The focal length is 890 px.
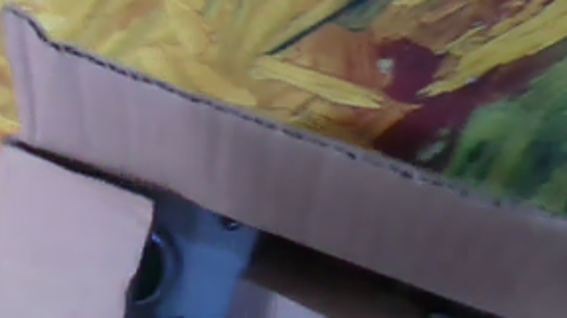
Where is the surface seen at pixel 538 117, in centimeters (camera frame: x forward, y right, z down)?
(38.1, 10.3, -1.8)

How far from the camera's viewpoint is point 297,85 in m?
0.389

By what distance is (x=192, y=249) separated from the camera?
1.006ft

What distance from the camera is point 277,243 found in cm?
32.6

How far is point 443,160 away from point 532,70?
51mm

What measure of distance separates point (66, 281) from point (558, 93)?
0.216 metres

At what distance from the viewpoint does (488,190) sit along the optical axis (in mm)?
385

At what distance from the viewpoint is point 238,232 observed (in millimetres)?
308

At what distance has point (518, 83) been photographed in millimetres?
380

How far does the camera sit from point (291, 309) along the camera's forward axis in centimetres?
29.2

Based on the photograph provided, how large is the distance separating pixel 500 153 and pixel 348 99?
0.213 ft

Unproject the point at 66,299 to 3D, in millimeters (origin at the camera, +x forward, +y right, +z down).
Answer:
(275, -67, 44)

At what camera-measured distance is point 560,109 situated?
0.379m

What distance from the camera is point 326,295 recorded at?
0.305 m

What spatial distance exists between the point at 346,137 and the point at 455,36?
61 millimetres

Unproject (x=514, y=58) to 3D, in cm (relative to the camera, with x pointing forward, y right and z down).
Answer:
(37.9, 9.4, -4.2)
